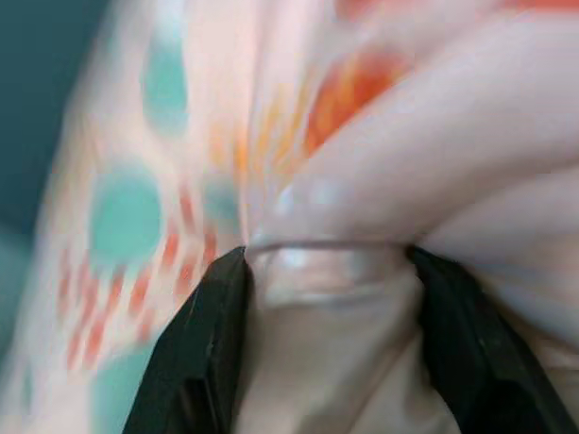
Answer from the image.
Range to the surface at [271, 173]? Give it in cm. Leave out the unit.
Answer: 10.5
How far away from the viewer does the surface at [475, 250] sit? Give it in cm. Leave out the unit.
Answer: 7.8
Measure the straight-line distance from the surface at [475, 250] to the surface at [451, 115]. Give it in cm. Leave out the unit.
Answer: 2.9
